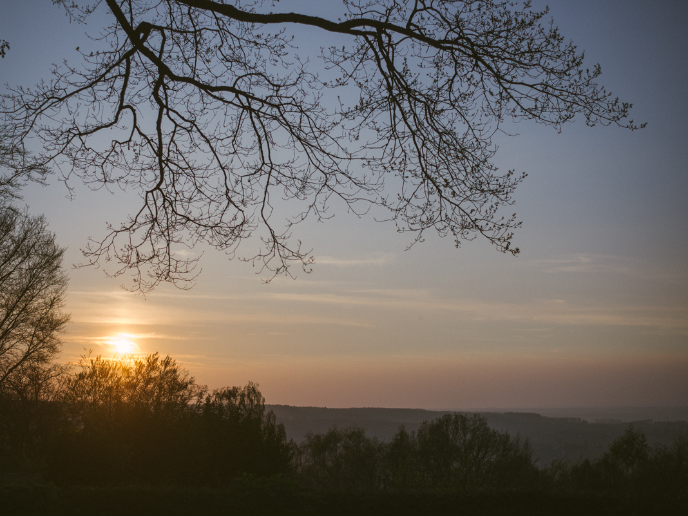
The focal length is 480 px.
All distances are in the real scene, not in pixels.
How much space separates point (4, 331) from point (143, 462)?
941 centimetres

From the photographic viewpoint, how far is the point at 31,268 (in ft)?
69.1

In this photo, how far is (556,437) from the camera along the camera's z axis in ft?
246

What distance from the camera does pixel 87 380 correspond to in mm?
19120

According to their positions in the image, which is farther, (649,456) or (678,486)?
(649,456)

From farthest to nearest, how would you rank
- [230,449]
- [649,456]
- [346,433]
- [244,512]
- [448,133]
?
[346,433]
[649,456]
[230,449]
[244,512]
[448,133]

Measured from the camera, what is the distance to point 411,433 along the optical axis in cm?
4159

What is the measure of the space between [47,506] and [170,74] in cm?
806

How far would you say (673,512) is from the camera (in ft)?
36.0

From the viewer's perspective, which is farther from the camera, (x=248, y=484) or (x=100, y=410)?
(x=100, y=410)

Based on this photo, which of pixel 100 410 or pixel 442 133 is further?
pixel 100 410

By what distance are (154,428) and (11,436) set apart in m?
10.0

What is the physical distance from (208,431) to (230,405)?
3.16m

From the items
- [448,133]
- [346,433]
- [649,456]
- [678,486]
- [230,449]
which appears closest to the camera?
[448,133]

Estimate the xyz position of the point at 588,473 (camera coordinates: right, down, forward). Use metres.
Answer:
(16.00, 14.14, 32.13)

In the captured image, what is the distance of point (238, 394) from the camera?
2572 centimetres

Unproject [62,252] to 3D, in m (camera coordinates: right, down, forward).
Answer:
(-13.34, -0.28, 22.47)

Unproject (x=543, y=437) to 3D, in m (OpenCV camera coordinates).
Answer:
(31.91, 28.80, 78.39)

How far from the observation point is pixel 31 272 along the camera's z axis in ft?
69.4

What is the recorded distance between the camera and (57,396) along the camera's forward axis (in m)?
22.6

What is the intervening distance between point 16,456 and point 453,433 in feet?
90.6

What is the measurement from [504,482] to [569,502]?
20.3 meters

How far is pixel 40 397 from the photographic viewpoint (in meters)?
23.8
